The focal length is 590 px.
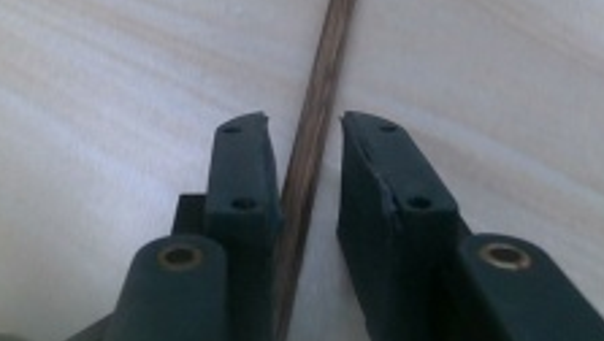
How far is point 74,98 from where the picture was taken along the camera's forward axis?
0.124 meters

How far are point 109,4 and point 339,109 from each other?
61 mm

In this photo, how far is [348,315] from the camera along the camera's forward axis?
0.107 meters

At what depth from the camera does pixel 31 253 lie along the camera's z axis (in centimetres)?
11.0

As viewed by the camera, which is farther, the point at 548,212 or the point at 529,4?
the point at 529,4

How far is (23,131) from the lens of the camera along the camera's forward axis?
0.120 metres

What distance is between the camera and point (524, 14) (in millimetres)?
136

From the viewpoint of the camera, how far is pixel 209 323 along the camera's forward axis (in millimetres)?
59

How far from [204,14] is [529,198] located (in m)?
0.080

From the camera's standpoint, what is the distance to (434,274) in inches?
3.00

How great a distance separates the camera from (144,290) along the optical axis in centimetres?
6.3

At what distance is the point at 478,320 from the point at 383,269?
0.051 ft

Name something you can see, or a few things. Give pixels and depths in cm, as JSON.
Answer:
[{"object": "single chopstick", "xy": [345, 6], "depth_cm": 13.6}]

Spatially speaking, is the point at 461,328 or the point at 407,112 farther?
the point at 407,112

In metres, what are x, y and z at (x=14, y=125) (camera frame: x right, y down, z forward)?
(-0.061, -0.009, 0.121)

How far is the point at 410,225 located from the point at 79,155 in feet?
0.243

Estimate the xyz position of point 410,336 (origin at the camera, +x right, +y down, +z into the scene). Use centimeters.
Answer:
(1.4, 2.1, 7.8)

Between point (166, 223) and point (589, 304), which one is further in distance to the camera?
point (166, 223)
